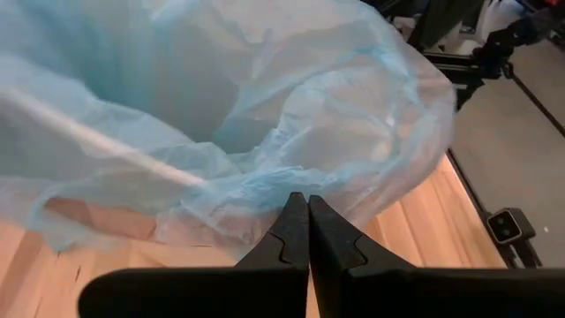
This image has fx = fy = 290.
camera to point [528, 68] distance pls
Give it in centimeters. approx. 237.4cm
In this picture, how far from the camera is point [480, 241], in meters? approx. 0.457m
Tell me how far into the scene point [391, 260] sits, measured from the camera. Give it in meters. approx. 0.061m
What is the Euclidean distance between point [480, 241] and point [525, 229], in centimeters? approx. 6.3cm
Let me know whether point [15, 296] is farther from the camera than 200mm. yes
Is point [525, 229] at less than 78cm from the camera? yes
